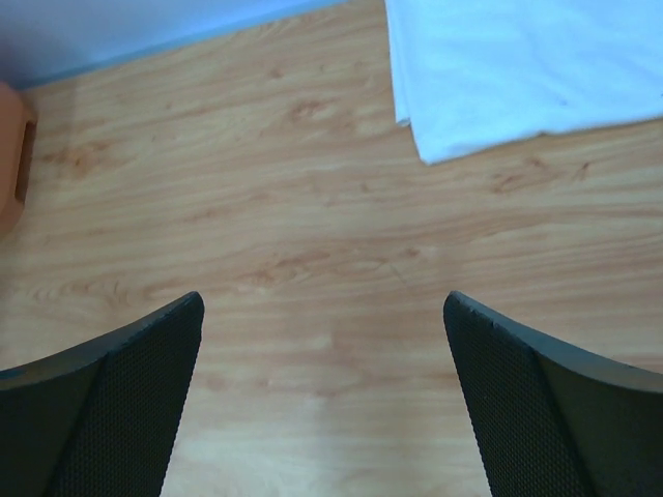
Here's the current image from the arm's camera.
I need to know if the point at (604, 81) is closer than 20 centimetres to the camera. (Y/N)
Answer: N
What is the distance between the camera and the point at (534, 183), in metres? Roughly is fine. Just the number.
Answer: 0.36
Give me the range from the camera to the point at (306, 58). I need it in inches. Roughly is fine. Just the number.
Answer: 19
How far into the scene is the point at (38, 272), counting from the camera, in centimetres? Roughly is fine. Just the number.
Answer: 48
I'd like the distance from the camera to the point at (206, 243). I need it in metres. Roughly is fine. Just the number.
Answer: 0.43
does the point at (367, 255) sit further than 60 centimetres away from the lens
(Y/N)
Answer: N
